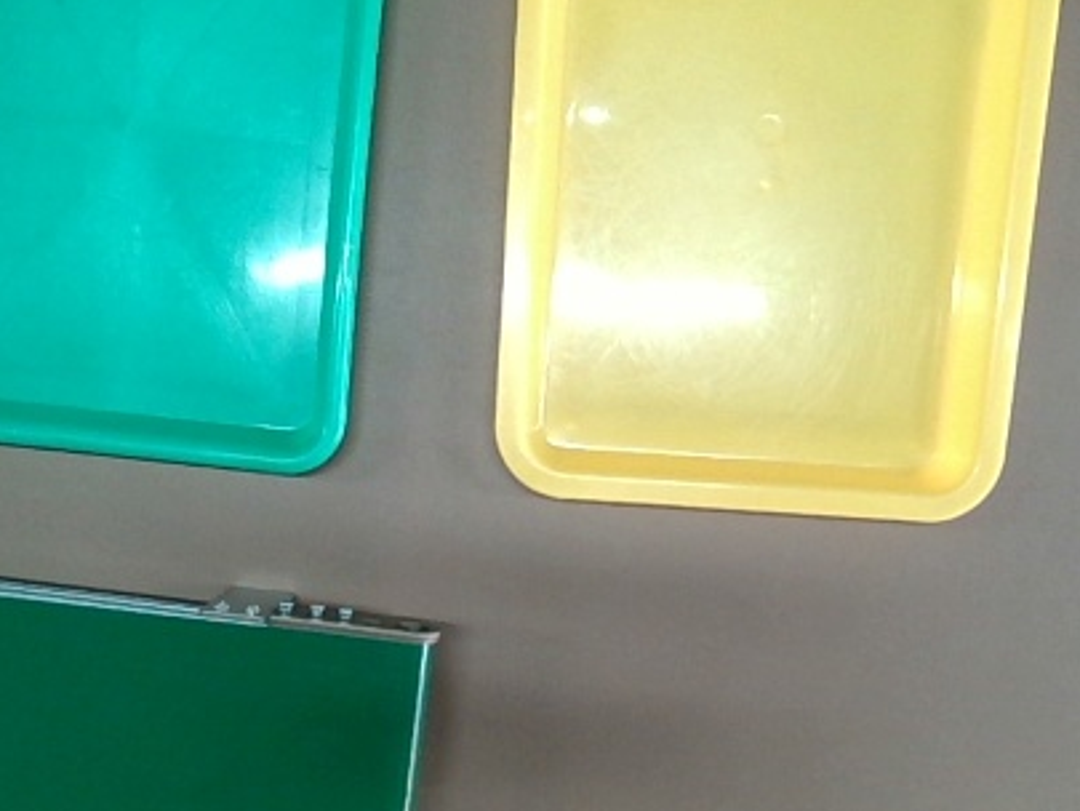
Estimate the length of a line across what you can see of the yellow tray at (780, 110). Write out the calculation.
Physical span ≈ 26.5 cm
Edges: (509, 178), (1034, 208)
Span in the image = √((1034 - 509)² + (208 - 178)²) = 526 px
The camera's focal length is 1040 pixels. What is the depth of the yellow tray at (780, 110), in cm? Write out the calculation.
Depth = focal length × physical span / span in the image = 1040 × 26.5 / 526 = 52.4 cm
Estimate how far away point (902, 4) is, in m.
0.53
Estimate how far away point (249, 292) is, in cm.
54.2
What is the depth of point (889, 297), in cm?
54.8
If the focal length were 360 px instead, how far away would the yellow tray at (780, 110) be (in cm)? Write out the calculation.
Depth = focal length × physical span / span in the image = 360 × 26.5 / 526 = 18.1 cm
